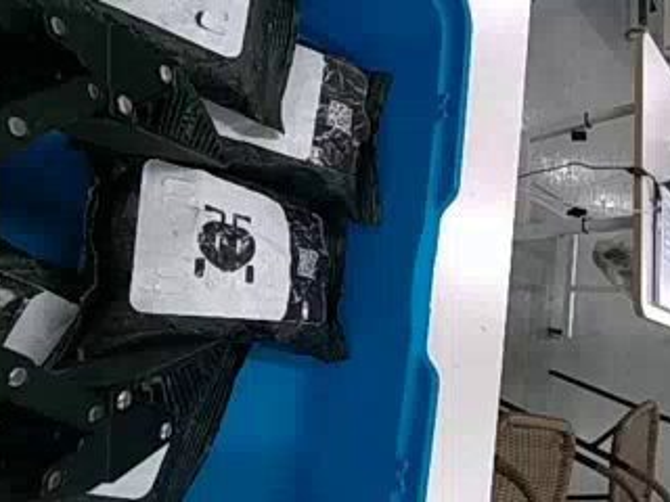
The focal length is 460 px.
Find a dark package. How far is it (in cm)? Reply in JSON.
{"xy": [214, 260], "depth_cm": 17.2}
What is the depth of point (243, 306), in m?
0.18
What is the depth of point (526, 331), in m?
1.91
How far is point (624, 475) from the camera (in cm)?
134.5
